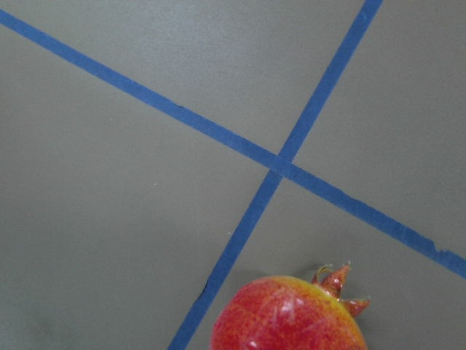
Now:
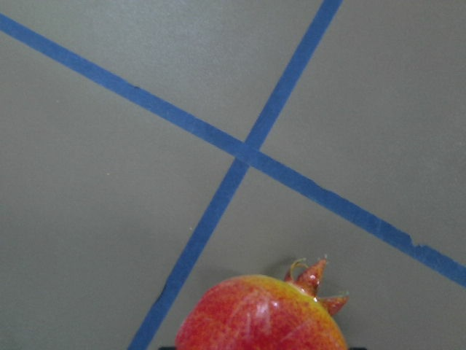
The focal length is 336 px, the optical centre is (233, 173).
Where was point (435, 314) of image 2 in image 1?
[457, 316]
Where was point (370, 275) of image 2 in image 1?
[396, 278]
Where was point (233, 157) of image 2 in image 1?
[268, 168]
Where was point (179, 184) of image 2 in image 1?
[219, 192]
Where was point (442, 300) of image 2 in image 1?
[464, 303]
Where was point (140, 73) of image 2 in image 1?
[183, 93]
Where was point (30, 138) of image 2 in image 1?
[87, 152]
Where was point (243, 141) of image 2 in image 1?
[277, 154]
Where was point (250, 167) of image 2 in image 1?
[283, 178]
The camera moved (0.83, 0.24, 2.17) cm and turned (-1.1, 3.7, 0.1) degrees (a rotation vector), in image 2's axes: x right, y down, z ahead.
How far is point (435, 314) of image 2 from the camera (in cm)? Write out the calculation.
Same point in image 1: (457, 316)
Lens distortion: small
Without the rotation = (457, 316) rotated by (1.1, -3.7, -0.1) degrees = (426, 303)
Shift in y = 303 - 314 = -11 px
Pixels from centre = 303 - 173 = 130 px
Depth = (focal length * move down - pixels from centre * move ahead) / shift = (336 * 0.24 - 130 * 2.17) / (-11) = (80.64 - 282.1) / (-11) = -201.46 / (-11) = 18.3 cm
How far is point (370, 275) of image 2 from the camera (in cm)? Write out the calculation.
Same point in image 1: (396, 278)
Lens distortion: small
Without the rotation = (396, 278) rotated by (1.1, -3.7, -0.1) degrees = (369, 268)
Shift in y = 268 - 275 = -7 px, too small to triangulate
Estimated depth ≈ 18.2 cm
